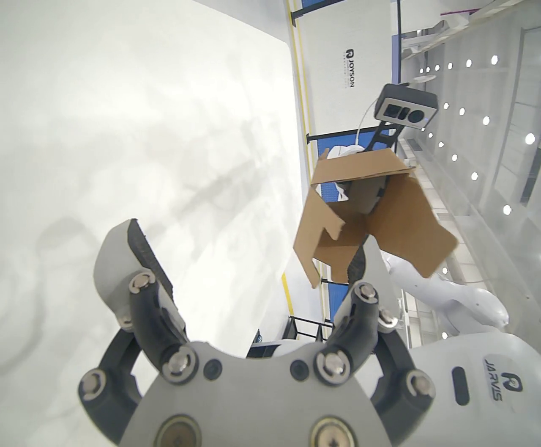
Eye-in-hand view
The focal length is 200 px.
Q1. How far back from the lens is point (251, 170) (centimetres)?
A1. 40.5cm

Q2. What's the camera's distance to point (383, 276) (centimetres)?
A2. 9.2cm

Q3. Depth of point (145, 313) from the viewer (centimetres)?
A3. 6.7cm

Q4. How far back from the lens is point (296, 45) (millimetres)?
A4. 2433mm

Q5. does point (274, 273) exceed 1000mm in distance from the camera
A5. No

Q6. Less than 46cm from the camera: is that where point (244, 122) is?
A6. Yes

